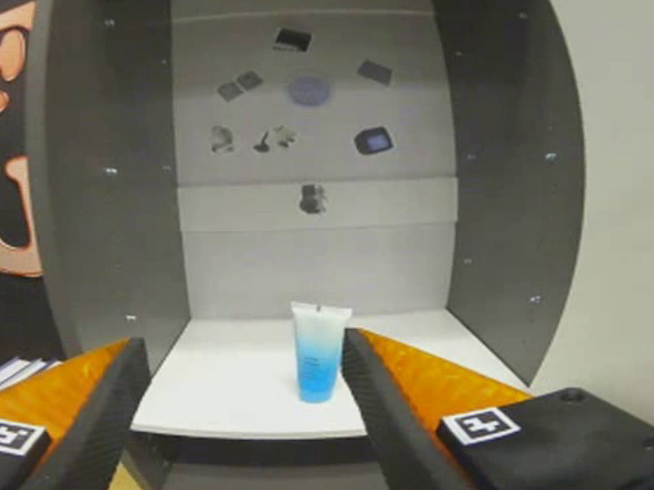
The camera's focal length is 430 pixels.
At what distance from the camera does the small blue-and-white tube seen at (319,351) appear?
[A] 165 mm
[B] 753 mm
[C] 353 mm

[C]

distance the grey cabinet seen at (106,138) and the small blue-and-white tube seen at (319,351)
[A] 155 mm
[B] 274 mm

[B]

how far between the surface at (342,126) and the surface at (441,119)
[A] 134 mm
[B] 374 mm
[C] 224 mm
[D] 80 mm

[A]

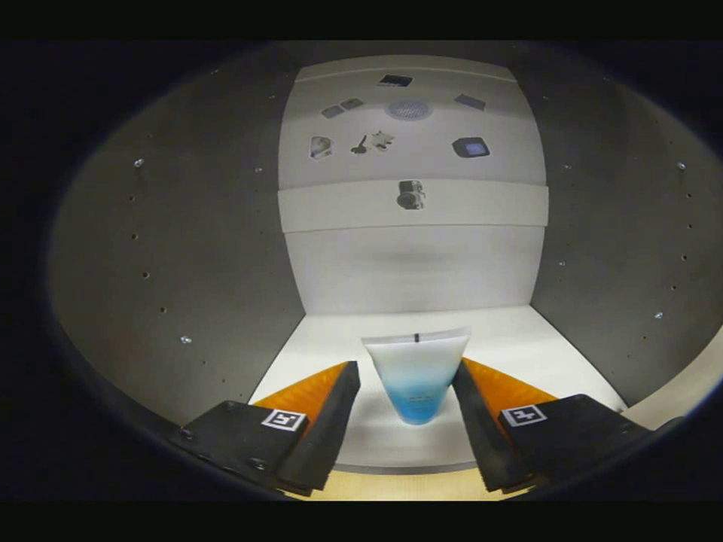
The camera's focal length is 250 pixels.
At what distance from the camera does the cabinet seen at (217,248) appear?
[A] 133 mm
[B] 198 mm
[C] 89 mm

[B]

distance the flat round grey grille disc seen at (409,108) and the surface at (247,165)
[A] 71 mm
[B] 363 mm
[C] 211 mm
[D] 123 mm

[C]

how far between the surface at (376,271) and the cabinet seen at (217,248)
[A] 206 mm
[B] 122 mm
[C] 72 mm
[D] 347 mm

[A]

